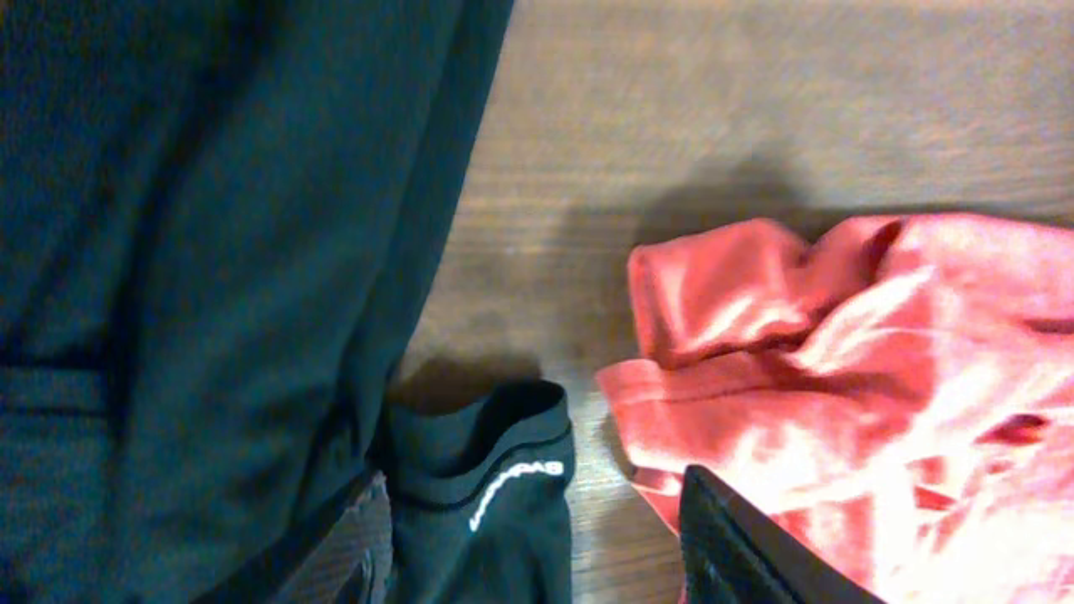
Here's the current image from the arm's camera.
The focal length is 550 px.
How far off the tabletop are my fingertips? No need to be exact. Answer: 14 cm
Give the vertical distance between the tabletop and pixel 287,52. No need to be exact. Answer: 2 cm
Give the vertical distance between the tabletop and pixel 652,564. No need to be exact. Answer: 0 cm
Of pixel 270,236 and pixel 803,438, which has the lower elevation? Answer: Pixel 270,236
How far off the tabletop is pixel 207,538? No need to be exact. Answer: 2 cm
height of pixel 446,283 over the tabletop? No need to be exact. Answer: 0 cm
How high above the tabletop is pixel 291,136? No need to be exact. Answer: 2 cm
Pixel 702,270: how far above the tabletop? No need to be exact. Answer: 3 cm
